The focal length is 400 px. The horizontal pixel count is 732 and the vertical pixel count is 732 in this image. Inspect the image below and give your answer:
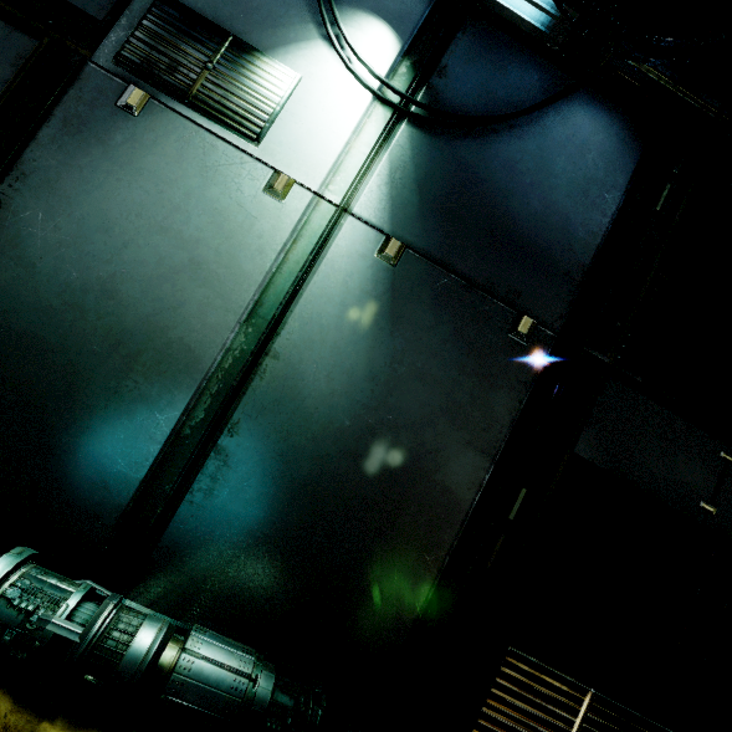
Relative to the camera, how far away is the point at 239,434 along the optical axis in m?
2.35

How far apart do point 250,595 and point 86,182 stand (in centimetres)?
261

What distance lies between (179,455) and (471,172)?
101 inches

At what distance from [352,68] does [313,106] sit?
0.35m

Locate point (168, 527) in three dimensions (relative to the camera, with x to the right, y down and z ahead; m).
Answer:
(-1.12, 0.92, 2.26)

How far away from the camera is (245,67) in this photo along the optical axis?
2554mm

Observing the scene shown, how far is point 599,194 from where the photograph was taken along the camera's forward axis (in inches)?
108

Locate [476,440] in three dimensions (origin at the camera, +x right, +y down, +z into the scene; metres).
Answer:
(0.70, 0.48, 2.49)

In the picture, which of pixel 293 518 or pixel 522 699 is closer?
pixel 293 518

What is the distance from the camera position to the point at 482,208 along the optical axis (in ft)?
8.70

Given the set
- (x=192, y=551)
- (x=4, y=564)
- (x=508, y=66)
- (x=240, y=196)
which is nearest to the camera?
(x=4, y=564)

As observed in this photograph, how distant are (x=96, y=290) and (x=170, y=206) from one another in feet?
2.15

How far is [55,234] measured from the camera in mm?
2353

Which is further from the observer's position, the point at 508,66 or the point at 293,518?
the point at 508,66

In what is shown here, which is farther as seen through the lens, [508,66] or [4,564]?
[508,66]

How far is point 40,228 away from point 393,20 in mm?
2584

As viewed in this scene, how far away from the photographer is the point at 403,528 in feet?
7.85

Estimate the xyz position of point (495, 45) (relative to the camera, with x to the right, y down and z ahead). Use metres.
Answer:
(0.89, -2.20, 2.78)

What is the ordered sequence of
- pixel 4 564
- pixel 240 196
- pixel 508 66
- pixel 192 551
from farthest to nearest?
pixel 508 66, pixel 240 196, pixel 192 551, pixel 4 564

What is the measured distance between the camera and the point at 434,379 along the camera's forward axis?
2504 millimetres

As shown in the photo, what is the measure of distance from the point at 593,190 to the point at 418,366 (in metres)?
1.75

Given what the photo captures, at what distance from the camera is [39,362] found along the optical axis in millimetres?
2274

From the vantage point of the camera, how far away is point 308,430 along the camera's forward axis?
7.85 feet
